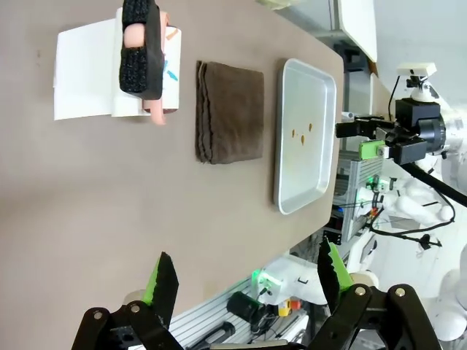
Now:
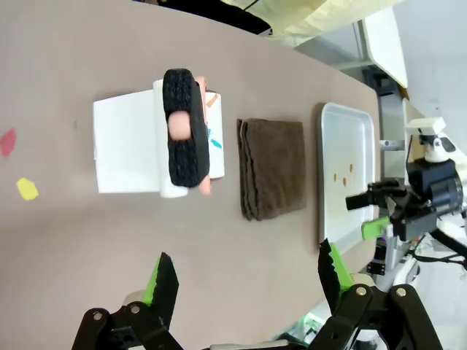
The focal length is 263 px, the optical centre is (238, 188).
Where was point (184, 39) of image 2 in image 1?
out of view
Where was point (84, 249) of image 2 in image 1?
[35, 177]
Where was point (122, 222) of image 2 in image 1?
[75, 152]
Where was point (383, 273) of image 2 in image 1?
[339, 243]
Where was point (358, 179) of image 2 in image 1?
[317, 138]
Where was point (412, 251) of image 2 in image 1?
[369, 224]
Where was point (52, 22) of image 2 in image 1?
out of view
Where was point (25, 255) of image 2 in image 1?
out of view
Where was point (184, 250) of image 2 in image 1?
[135, 186]
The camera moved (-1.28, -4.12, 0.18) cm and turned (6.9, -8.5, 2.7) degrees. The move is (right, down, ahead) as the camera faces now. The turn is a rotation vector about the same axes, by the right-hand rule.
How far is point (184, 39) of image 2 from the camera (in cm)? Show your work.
Match in image 1: out of view, so can't triangulate
Estimated depth ≈ 32.6 cm
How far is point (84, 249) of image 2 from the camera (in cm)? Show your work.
Match in image 1: (35, 177)
Lens distortion: too large to triangulate
Estimated depth ≈ 26.1 cm
